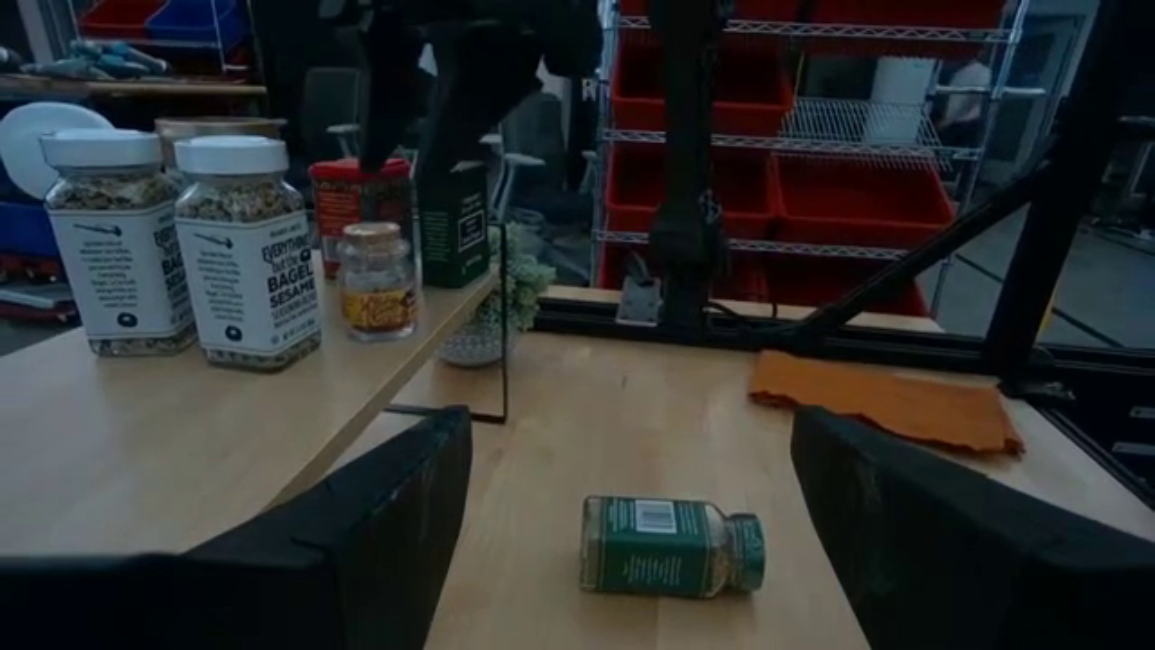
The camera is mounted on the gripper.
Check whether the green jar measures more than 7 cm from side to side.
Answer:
Nope.
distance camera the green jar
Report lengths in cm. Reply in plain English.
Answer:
Relative to the camera, the green jar sits at a depth of 33.4 cm.
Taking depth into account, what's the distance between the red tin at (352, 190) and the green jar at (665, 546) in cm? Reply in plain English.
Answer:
The real-world distance between the red tin and the green jar is approximately 29.5 cm.
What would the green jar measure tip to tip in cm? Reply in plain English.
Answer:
The real-world length of the green jar comes to approximately 10.6 cm.
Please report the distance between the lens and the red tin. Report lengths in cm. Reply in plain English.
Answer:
From the viewpoint of this photo, the red tin is 38.0 cm away.
